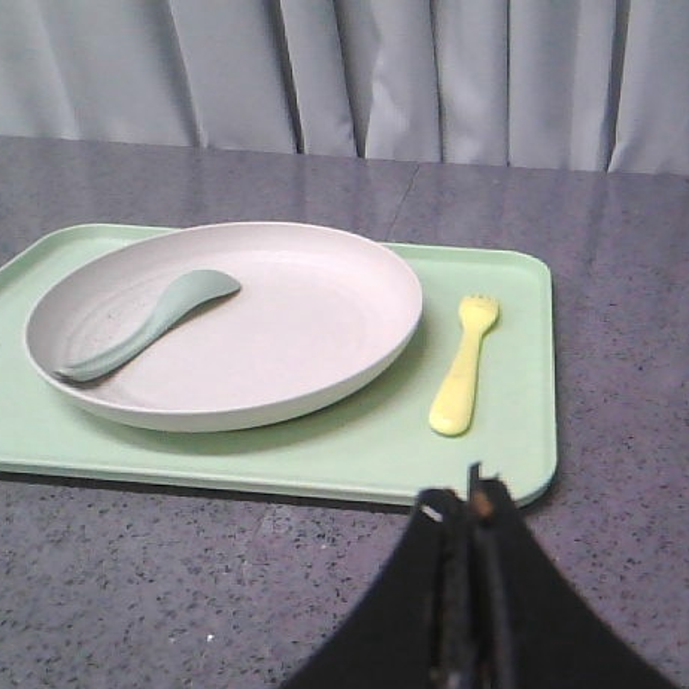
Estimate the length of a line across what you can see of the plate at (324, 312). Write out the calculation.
Real size: about 21.5 cm
Edges: (25, 349), (421, 305)
Apparent size = sqrt((421 - 25)^2 + (349 - 305)^2) = 398 px
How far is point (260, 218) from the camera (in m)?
0.631
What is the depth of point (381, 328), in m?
0.458
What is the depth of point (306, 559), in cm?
31.6
